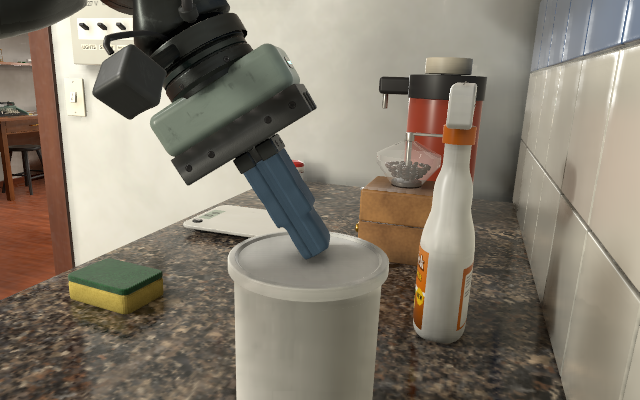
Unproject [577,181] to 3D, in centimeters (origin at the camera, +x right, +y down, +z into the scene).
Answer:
(25.5, -1.8, 46.4)

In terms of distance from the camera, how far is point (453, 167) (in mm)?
485

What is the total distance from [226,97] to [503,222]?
0.80 meters

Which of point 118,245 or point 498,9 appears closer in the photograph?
point 498,9

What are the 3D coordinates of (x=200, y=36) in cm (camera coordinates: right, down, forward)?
(-7.0, -9.6, 27.4)

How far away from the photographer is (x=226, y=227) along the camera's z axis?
80.1cm

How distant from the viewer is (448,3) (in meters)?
1.08

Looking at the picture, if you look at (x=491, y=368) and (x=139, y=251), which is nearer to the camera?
(x=491, y=368)

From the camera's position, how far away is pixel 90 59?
138.8cm

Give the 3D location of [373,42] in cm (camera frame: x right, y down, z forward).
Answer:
(13.2, -38.9, 115.7)

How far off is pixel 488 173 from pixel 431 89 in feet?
1.18

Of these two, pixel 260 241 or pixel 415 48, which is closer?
pixel 260 241

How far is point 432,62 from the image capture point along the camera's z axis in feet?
2.96

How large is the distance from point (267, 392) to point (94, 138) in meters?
1.41

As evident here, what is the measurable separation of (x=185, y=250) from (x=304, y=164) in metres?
0.60

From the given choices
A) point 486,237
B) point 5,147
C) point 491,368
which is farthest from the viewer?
point 5,147

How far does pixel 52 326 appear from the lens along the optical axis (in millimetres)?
504

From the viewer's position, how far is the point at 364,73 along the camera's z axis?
1.18 meters

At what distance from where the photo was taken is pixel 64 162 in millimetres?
1560

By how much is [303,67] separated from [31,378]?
979 mm

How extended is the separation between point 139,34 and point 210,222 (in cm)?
59.3

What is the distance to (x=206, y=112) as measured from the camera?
0.956 ft

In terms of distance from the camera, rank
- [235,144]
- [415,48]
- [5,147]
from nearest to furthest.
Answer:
[235,144] → [415,48] → [5,147]
